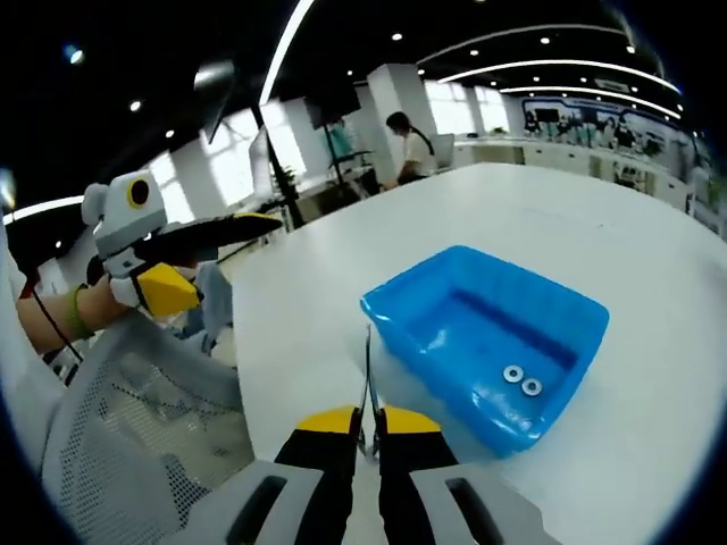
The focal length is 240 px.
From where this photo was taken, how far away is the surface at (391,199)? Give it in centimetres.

around 68.3 centimetres

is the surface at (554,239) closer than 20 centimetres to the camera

no

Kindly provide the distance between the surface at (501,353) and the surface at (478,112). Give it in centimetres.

around 678.3 centimetres

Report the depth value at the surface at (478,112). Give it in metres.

around 4.361 metres

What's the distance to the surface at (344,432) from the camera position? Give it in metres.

around 0.076 metres

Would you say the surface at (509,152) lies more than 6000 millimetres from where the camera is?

no

